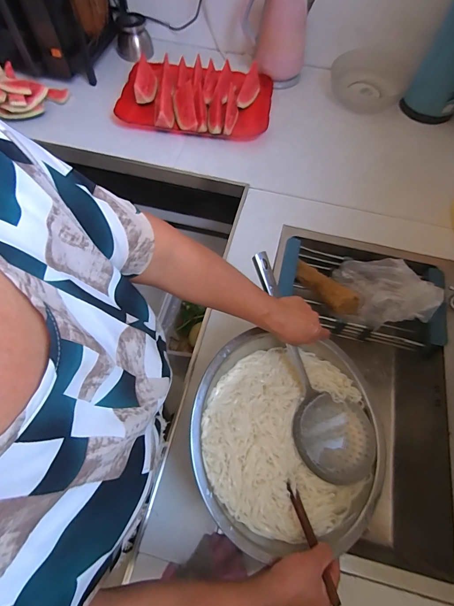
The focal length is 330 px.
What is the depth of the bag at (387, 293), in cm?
72.8
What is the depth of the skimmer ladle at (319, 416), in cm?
57.0
